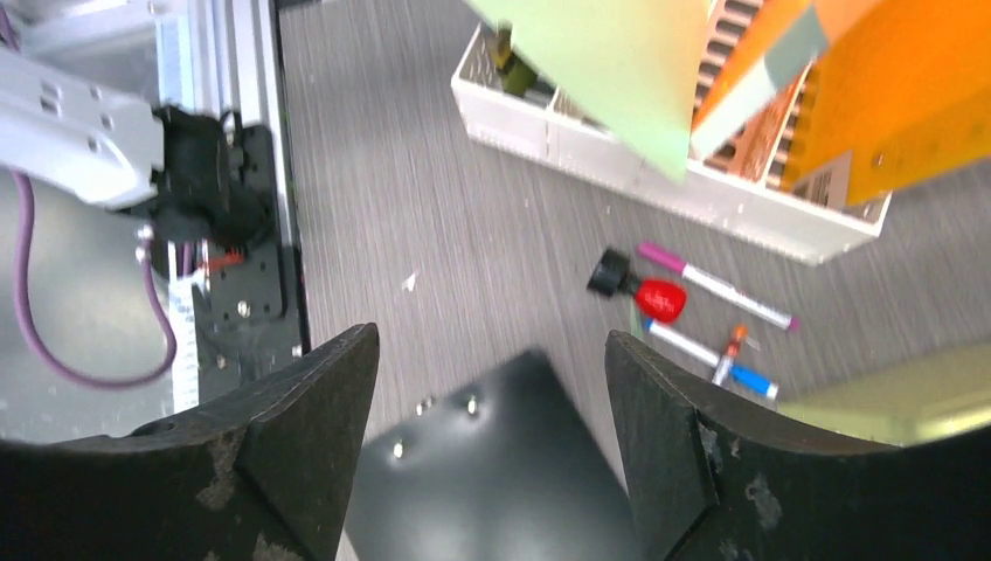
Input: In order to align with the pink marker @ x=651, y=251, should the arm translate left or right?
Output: Right
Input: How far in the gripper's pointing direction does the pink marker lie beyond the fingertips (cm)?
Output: Approximately 21.3 centimetres
